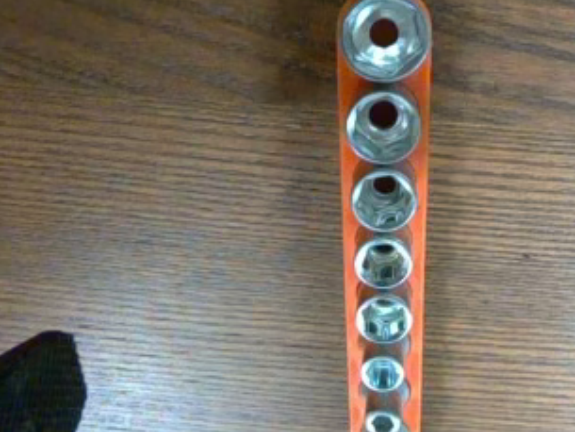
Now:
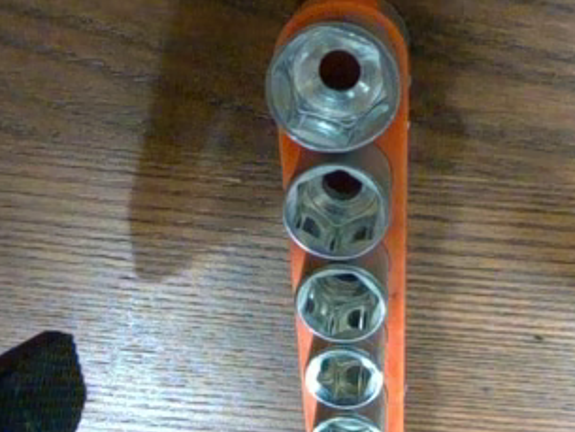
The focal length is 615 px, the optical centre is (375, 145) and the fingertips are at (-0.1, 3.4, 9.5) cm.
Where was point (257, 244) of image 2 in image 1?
[310, 178]
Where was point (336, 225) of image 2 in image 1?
[379, 144]
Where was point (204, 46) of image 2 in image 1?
[280, 23]
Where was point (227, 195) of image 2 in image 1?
[289, 138]
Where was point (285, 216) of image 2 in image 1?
[344, 135]
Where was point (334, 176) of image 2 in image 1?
[379, 107]
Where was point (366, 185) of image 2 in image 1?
[403, 110]
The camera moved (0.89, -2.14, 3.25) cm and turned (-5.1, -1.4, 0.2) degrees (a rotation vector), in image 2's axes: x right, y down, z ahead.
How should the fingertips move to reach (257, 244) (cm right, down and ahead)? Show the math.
Match in image 1: (310, 178)
Lens distortion: small
Corrected for the turn = (310, 178) rotated by (5.1, 1.4, -0.2) degrees = (325, 123)
Disparity in y = 123 - 244 = -121 px
Pixels from centre = 123 - 145 = -22 px
Depth = (focal length · move down - pixels from centre · move ahead) / disparity = (615 · (-2.14) - (-22) · 3.25) / (-121) = (-1316.1 - (-71.5)) / (-121) = -1244.6 / (-121) = 10.3 cm
Right of the camera = (x - centre x) · depth / focal length = (257 - 375) · 10.3 / 615 = -2.0 cm
Down from the camera = (y - centre y) · depth / focal length = (244 - 145) · 10.3 / 615 = 1.7 cm
From the fingertips = (right, down, depth) - fingertips = (-2.0, 1.7, 10.3) - (-0.1, 3.4, 9.5) = (-1.9, -1.7, 0.8) cm
Would the fingertips close on that exact spot? maybe
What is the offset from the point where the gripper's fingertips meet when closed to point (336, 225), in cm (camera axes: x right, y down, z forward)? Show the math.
Match in image 1: (379, 144)
Lens distortion: small
Corrected for the turn = (379, 144) rotated by (5.1, 1.4, -0.2) degrees = (394, 89)
Disparity in y = 89 - 225 = -136 px
Pixels from centre = 89 - 145 = -56 px
Depth = (focal length · move down - pixels from centre · move ahead) / disparity = (615 · (-2.14) - (-56) · 3.25) / (-136) = (-1316.1 - (-182)) / (-136) = -1134.1 / (-136) = 8.3 cm
Right of the camera = (x - centre x) · depth / focal length = (336 - 375) · 8.3 / 615 = -0.5 cm
Down from the camera = (y - centre y) · depth / focal length = (225 - 145) · 8.3 / 615 = 1.1 cm
From the fingertips = (right, down, depth) - fingertips = (-0.5, 1.1, 8.3) - (-0.1, 3.4, 9.5) = (-0.4, -2.3, -1.2) cm
Would the fingertips close on that exact spot? no
